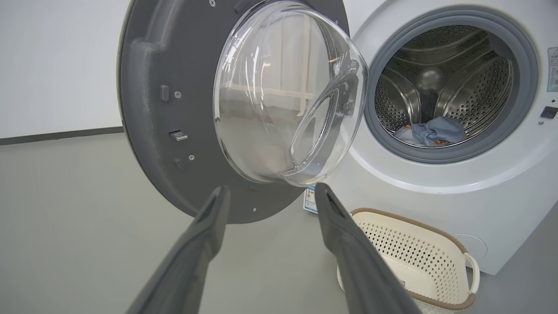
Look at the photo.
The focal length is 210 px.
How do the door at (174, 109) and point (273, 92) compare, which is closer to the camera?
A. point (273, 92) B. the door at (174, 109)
B
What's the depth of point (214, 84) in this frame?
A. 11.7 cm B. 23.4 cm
B
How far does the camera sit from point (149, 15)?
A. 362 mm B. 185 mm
B
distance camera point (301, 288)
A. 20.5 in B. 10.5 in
A
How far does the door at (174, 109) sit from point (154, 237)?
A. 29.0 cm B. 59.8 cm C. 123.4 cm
B
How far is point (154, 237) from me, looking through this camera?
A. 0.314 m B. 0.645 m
B
